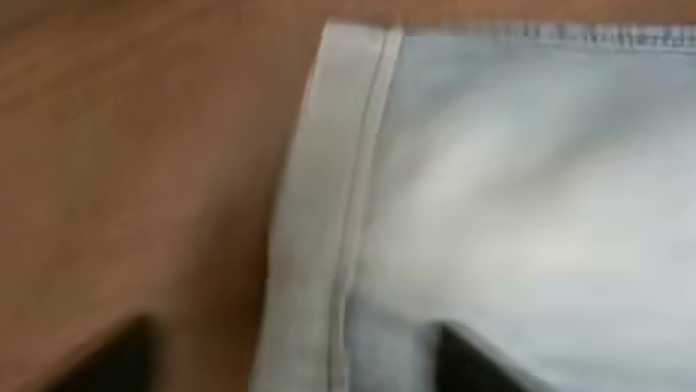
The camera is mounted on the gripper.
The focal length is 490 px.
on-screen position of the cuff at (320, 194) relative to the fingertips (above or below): Above
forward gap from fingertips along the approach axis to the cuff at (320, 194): 0.130 metres
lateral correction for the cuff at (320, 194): Right
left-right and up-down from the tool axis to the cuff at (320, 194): Right: 0.010 metres, down: 0.041 metres
